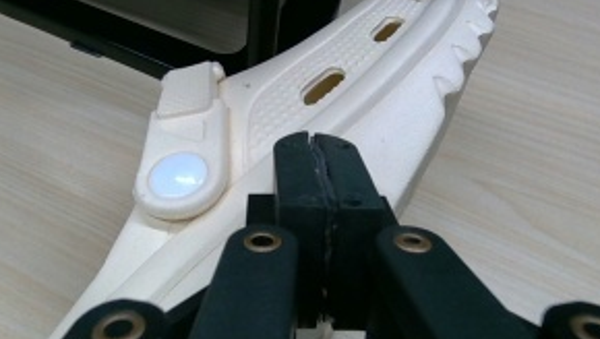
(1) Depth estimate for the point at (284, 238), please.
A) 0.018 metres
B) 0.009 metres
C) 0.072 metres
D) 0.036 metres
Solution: C)
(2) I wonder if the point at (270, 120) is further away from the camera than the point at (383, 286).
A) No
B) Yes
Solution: B)
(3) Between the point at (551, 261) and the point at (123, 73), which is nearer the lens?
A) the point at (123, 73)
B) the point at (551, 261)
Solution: B)
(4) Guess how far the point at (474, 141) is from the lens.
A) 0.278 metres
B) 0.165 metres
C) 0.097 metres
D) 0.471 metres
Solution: A)
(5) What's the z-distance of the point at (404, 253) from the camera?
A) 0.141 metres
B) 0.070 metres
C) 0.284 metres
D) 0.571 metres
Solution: B)
